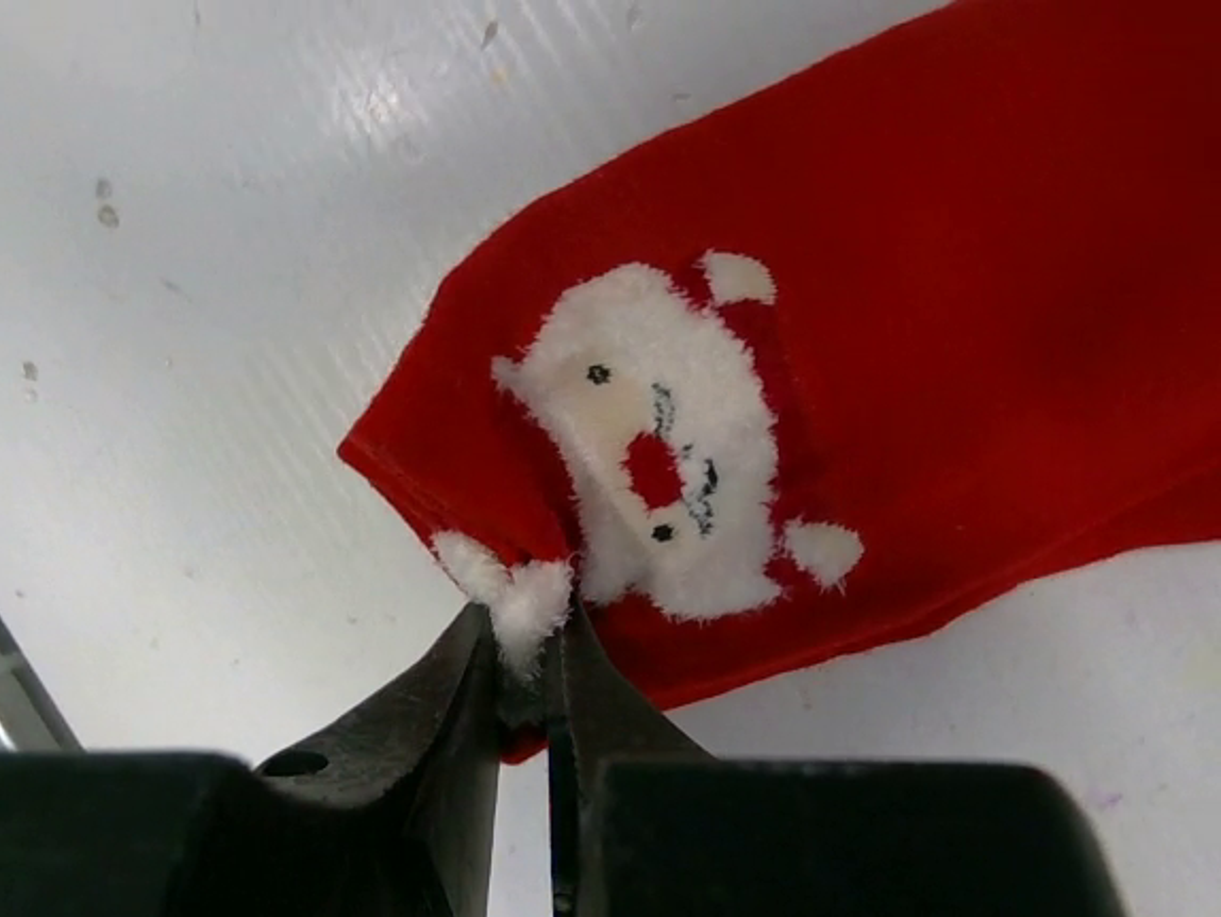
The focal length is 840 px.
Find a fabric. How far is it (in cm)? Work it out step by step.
Position in the image: (854, 360)
Edge pixels: (739, 102), (913, 634)
Size in pixels = √((913 − 739)² + (634 − 102)²) = 560 px
Real size ≈ 8.5 cm
Distance = focal length × real size ÷ size in pixels = 840 × 8.5 ÷ 560 = 12.8 cm
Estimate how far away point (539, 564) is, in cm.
13.1
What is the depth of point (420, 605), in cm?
16.0
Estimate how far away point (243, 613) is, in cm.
17.1
